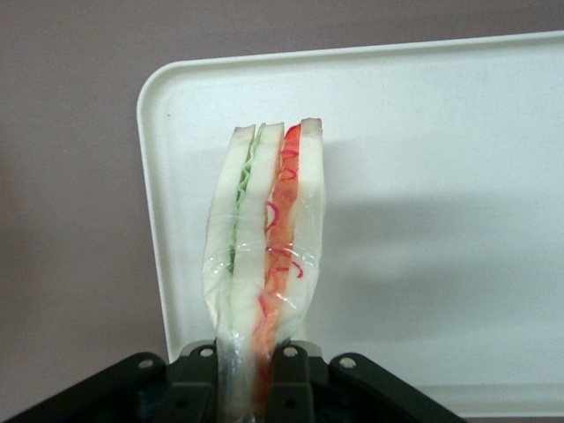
deeper object, the sandwich @ column 266, row 238 vs the tray @ column 440, row 176 ... The tray.
camera range to the spot at column 260, row 355 ... 0.122 meters.
the spot at column 150, row 390 depth estimate ... 0.105 meters.
the spot at column 345, row 63 camera distance ... 0.229 meters.
the spot at column 385, row 405 vs the spot at column 409, row 179 farther ... The spot at column 409, row 179.
